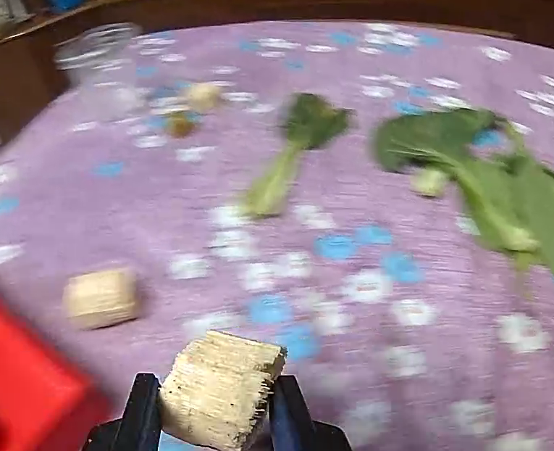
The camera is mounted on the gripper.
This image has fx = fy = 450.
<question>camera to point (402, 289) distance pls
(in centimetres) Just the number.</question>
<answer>22.4</answer>
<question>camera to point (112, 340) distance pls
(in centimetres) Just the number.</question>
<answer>21.9</answer>
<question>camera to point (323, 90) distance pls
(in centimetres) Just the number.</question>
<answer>40.7</answer>
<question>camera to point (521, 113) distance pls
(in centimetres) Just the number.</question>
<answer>35.4</answer>
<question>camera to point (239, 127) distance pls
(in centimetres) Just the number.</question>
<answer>36.9</answer>
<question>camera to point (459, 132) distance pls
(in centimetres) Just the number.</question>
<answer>30.0</answer>
